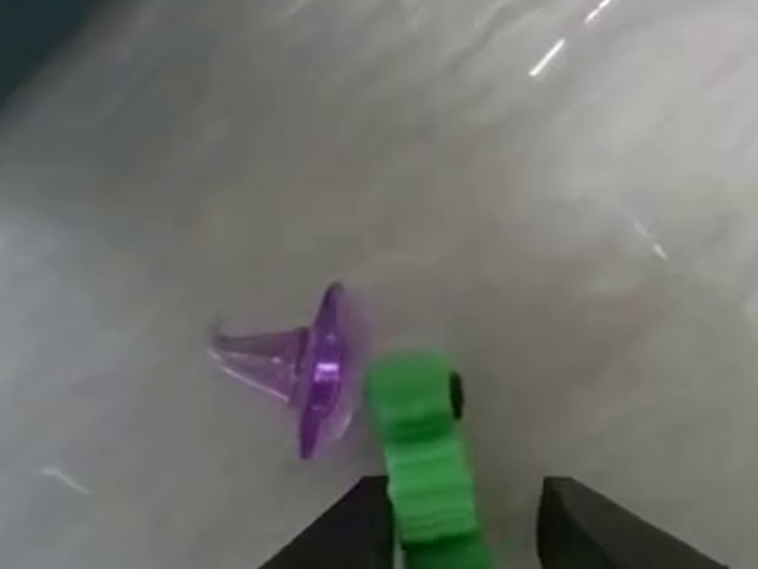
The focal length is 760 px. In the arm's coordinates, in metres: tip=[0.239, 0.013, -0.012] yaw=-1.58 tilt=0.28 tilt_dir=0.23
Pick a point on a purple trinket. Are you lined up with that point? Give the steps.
Purple trinket: at (304, 369)
Where the gripper would land: (473, 511)
Error right in the picture ≈ -0.023 m
Error up in the picture ≈ 0.022 m
Picture right, in the arm's axes = (cos(yaw), sin(yaw)) = (cos(-1.58), sin(-1.58)) = (-0.009, -1.000)
Picture up, in the arm's axes = (-sin(yaw), cos(yaw)) = (1.000, -0.009)
Move = error right × picture right + error up × picture up = -0.023 × (-0.009, -1.000) + 0.022 × (1.000, -0.009) = (0.022, 0.023) m
Goal = tip + move = (0.239, 0.013) + (0.022, 0.023) = (0.261, 0.036) m
Length of the move = √(0.022² + 0.023²) = 0.032 m
Lined up (within 0.02 m)? 0.032 ≥ 0.02, so no
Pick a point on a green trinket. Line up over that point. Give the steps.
Green trinket: at (430, 481)
Where the gripper would land: (473, 511)
Error right in the picture ≈ -0.006 m
Error up in the picture ≈ 0.009 m
Picture right, in the arm's axes = (cos(yaw), sin(yaw)) = (cos(-1.58), sin(-1.58)) = (-0.009, -1.000)
Picture up, in the arm's axes = (-sin(yaw), cos(yaw)) = (1.000, -0.009)
Move = error right × picture right + error up × picture up = -0.006 × (-0.009, -1.000) + 0.009 × (1.000, -0.009) = (0.009, 0.006) m
Goal = tip + move = (0.239, 0.013) + (0.009, 0.006) = (0.248, 0.019) m
Length of the move = √(0.009² + 0.006²) = 0.011 m
Lined up to begin with (within 0.02 m)? 0.011 < 0.02, so yes
